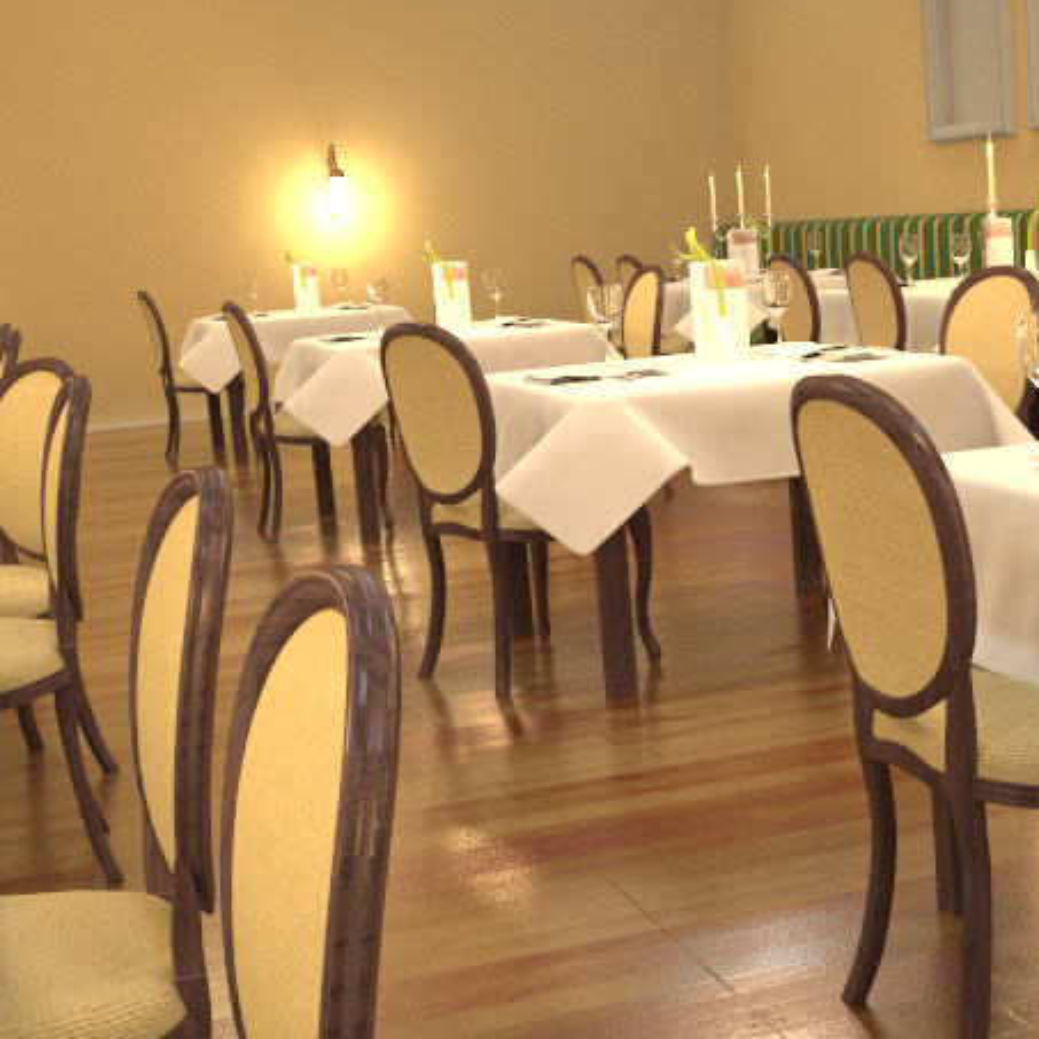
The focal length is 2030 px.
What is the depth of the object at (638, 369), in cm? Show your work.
Edge pixels: (604, 375), (671, 366)
True span ≈ 17.7 cm
Apparent span = sqrt((671 - 604)^2 + (375 - 366)^2) = 68 px
Distance from the camera = focal length * true span / apparent span = 2030 * 17.7 / 68 = 528.4 cm
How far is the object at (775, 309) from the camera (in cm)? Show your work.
Edge pixels: (775, 265), (779, 341)
True span ≈ 21.6 cm
Apparent span = sqrt((779 - 775)^2 + (341 - 265)^2) = 76 px
Distance from the camera = focal length * true span / apparent span = 2030 * 21.6 / 76 = 576.9 cm
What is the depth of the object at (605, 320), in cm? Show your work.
Edge pixels: (608, 284), (608, 364)
True span ≈ 22.5 cm
Apparent span = 364 - 284 = 80 px
Distance from the camera = focal length * true span / apparent span = 2030 * 22.5 / 80 = 570.9 cm
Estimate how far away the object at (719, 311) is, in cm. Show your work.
Edge pixels: (717, 260), (721, 363)
True span ≈ 28.5 cm
Apparent span = sqrt((721 - 717)^2 + (363 - 260)^2) = 103 px
Distance from the camera = focal length * true span / apparent span = 2030 * 28.5 / 103 = 561.7 cm
